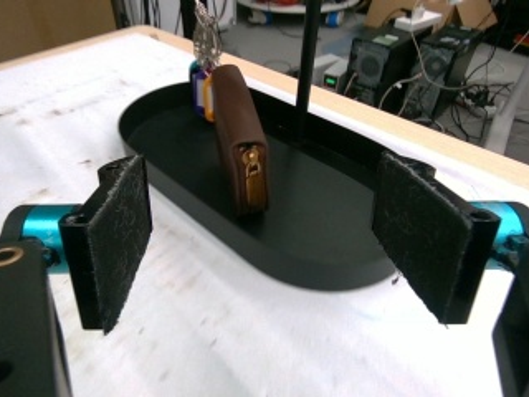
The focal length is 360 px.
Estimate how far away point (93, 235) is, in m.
0.073
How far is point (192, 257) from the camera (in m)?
0.257
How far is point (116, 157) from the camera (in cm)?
35.0
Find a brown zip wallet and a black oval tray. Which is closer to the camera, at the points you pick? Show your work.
Brown zip wallet: at (243, 153), depth ≈ 22.9 cm
Black oval tray: at (309, 243), depth ≈ 26.3 cm
Depths: 22.9 < 26.3
Closer to the camera: brown zip wallet
